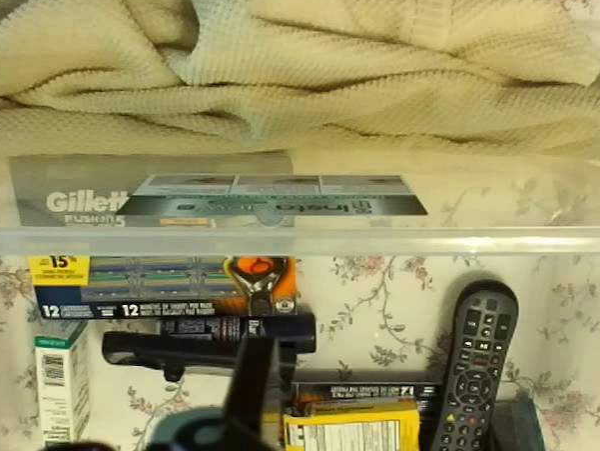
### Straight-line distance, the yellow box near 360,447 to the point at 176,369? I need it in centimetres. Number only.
16.2

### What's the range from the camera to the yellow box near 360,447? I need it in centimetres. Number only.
58.6

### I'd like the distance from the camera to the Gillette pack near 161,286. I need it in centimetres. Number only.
57.1

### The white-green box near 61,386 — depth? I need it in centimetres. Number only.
58.5

